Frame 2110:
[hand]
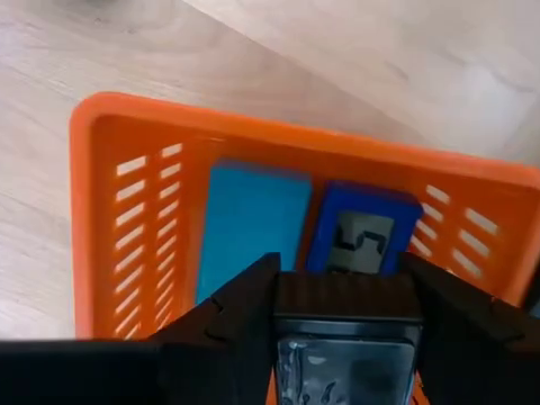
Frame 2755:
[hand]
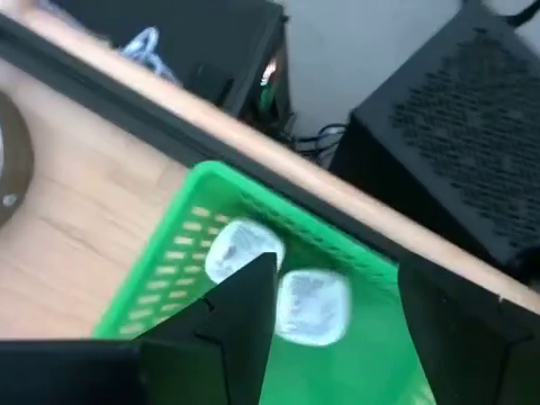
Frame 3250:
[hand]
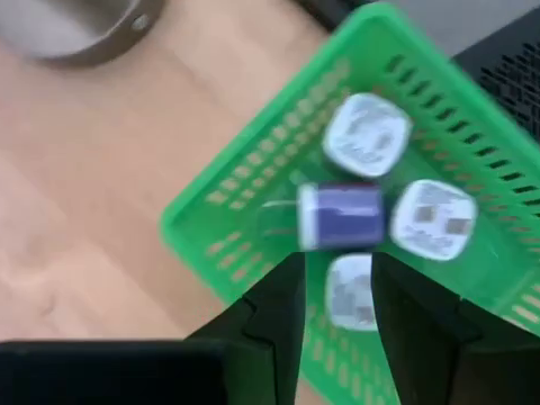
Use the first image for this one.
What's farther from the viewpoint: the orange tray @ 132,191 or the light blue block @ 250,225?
light blue block
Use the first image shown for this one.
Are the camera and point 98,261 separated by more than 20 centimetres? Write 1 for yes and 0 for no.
0
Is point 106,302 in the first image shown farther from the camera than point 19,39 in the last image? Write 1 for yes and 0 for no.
0
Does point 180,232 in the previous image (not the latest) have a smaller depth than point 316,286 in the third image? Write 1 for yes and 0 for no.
1
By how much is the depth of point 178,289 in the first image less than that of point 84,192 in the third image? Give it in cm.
4.3
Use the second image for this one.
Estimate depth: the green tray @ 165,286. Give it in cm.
15.7
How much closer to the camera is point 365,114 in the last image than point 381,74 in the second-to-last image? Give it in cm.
89.4
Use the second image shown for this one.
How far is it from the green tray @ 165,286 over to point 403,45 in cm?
109.8
